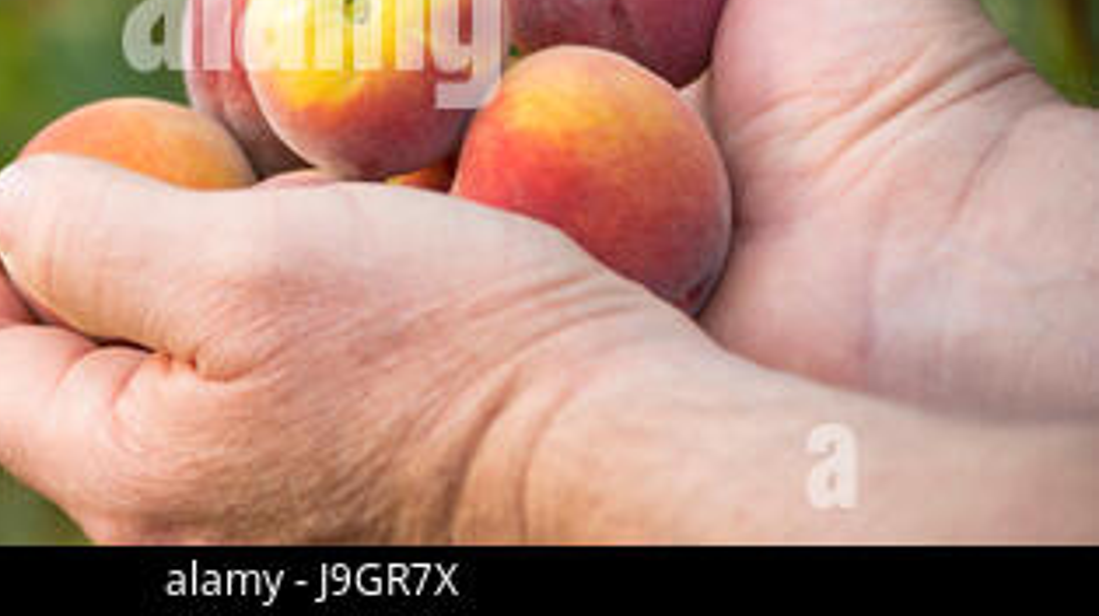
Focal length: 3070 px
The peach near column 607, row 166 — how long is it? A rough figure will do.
6 cm
